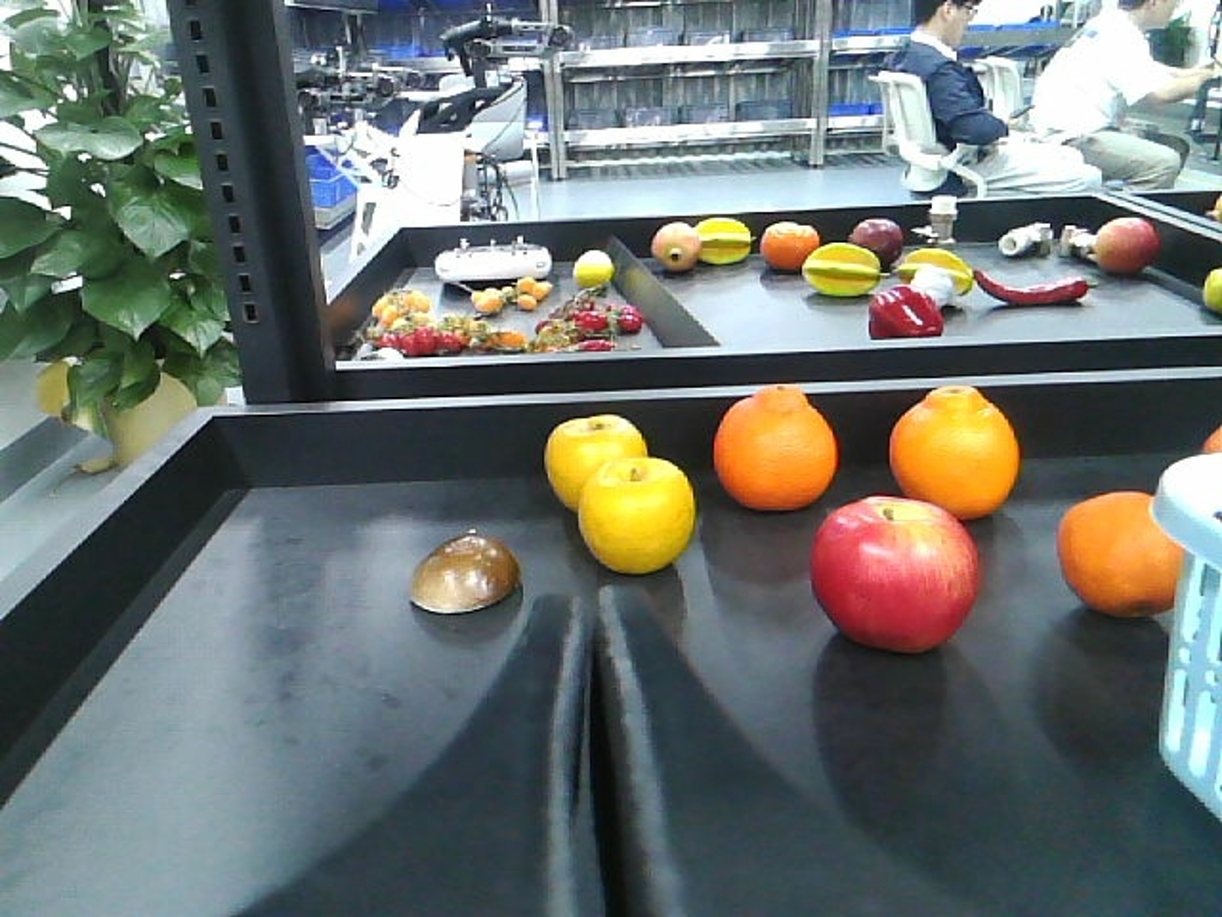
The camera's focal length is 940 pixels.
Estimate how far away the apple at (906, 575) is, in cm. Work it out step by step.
Actual span ≈ 9.5 cm
Edges: (810, 575), (978, 575)
Span in pixels = 978 - 810 = 168 px
Depth = focal length × actual span / span in pixels = 940 × 9.5 / 168 = 53.2 cm
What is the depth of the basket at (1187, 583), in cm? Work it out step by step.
Actual span ≈ 15.2 cm
Edges: (1187, 459), (1187, 786)
Span in pixels = 786 - 459 = 327 px
Depth = focal length × actual span / span in pixels = 940 × 15.2 / 327 = 43.7 cm
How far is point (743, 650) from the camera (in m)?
0.586
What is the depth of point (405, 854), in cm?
6.5
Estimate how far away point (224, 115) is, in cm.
75.7
